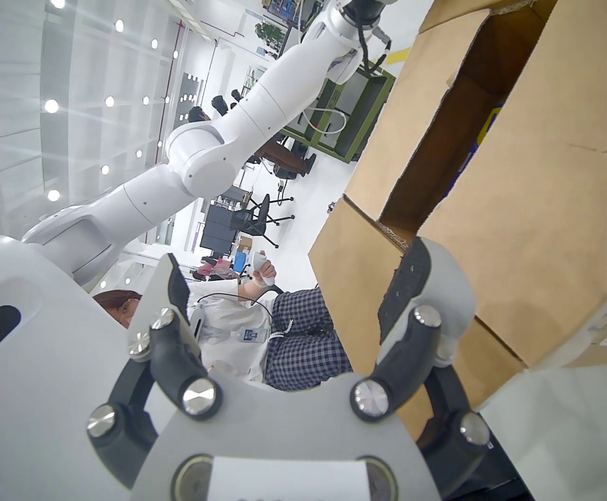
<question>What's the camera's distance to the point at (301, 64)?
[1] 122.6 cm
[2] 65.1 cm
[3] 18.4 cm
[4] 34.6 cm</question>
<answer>4</answer>
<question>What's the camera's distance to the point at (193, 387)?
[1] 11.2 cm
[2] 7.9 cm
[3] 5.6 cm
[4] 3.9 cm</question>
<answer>3</answer>
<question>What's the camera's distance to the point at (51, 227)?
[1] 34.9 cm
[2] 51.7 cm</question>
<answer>1</answer>
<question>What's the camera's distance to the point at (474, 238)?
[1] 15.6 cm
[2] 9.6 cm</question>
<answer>1</answer>
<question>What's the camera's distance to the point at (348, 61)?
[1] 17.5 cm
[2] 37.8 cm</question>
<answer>2</answer>
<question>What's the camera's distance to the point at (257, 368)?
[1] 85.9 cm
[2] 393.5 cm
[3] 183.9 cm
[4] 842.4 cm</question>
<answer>1</answer>
